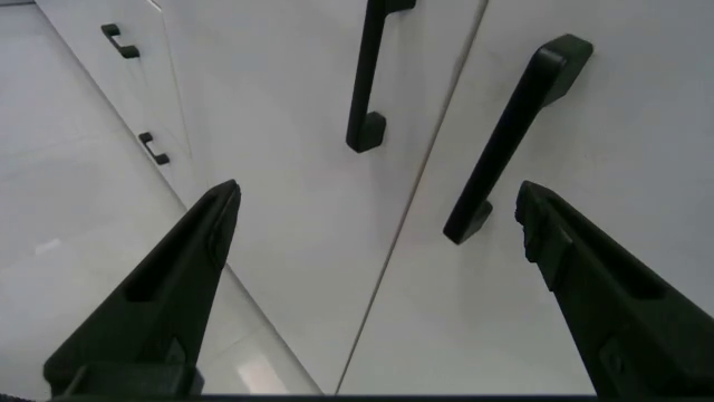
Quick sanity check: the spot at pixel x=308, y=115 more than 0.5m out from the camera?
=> No.
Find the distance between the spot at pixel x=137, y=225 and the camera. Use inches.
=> ~32.7in.
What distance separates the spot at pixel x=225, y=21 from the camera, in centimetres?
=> ~28.8cm.
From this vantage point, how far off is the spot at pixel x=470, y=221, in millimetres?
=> ~149mm.
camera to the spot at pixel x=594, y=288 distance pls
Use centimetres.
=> ~8.2cm.
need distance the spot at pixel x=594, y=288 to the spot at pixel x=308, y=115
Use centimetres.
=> ~20.3cm.
